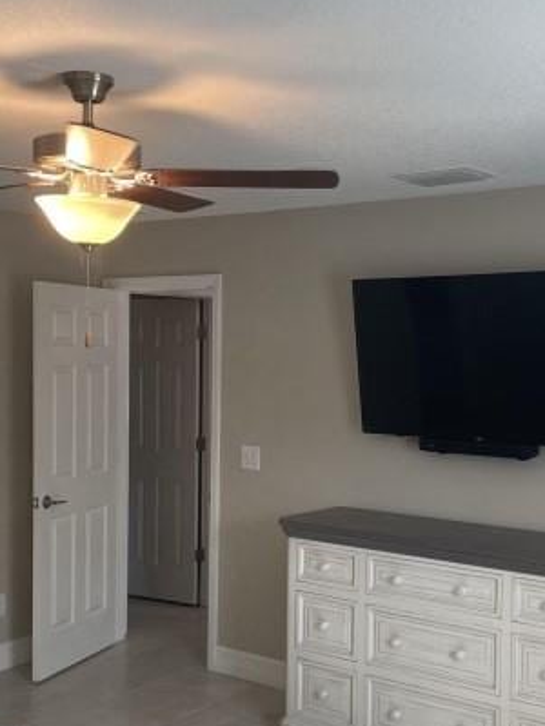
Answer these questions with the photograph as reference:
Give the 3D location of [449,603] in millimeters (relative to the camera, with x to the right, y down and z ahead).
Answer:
(685, 932, 4115)

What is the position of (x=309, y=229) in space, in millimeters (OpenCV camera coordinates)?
(177, -630, 5144)

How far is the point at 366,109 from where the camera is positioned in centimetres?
314

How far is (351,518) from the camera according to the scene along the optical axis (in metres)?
4.68

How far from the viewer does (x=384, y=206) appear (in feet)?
16.0

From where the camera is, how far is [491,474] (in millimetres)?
4534

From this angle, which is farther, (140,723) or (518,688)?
(140,723)

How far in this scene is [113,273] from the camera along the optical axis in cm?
594

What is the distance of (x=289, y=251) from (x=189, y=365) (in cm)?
193

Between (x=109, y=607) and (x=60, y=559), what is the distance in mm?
601

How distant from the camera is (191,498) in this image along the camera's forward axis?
6.95 metres

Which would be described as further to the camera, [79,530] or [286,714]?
[79,530]

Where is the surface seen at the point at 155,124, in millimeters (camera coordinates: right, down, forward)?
(-362, -736, 3379)

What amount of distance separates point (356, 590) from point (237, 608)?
1.23 metres

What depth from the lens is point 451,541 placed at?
164 inches

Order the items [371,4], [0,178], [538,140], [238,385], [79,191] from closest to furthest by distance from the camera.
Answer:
1. [371,4]
2. [79,191]
3. [538,140]
4. [0,178]
5. [238,385]

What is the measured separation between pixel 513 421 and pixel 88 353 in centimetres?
237

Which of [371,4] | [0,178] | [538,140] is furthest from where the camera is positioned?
[0,178]

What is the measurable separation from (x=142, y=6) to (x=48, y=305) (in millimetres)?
3195

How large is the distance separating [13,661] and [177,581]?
1.61 meters

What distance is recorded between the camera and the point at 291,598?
4.59 meters

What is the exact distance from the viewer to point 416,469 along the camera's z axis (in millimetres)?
4777

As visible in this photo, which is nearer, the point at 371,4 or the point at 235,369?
the point at 371,4
